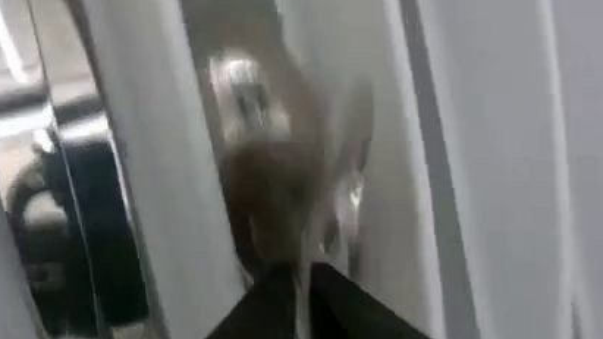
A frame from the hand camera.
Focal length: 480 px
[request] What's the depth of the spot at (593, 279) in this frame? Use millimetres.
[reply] The distance between the lens and the spot at (593, 279) is 209 mm.
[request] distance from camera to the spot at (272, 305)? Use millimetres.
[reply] Along the camera's viewing axis, the spot at (272, 305) is 78 mm out.
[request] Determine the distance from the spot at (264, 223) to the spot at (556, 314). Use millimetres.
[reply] The spot at (264, 223) and the spot at (556, 314) are 127 mm apart.
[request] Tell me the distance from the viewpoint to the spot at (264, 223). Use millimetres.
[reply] The spot at (264, 223) appears at a camera distance of 137 mm.
